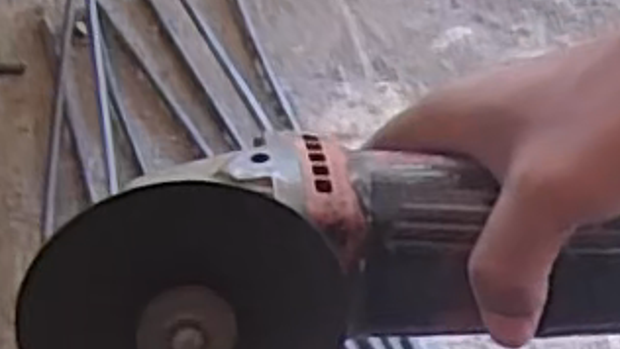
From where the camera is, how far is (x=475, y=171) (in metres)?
0.368

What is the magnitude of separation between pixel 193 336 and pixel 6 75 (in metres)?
0.441

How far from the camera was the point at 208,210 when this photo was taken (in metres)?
0.320

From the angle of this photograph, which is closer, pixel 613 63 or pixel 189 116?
pixel 613 63

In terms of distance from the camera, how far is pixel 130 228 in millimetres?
318

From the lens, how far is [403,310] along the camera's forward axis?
14.31 inches

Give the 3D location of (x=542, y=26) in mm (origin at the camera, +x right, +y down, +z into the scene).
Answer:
(153, -97, 716)

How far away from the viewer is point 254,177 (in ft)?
1.171

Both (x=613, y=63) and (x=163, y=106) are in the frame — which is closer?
(x=613, y=63)

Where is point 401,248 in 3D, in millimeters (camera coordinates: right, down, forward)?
(30, 24, 356)

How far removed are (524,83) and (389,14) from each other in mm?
384

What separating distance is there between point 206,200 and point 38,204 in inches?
13.77

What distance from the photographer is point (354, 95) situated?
0.689 meters

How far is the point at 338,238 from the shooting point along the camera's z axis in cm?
34.1

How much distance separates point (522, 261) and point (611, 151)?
45 mm

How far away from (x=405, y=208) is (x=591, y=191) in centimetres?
5.9

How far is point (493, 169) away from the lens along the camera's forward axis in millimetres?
369

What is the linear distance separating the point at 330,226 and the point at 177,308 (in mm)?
54

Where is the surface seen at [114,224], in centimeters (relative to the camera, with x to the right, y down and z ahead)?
(-5.6, 1.4, 31.6)

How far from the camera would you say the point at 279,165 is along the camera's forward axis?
36.2 centimetres
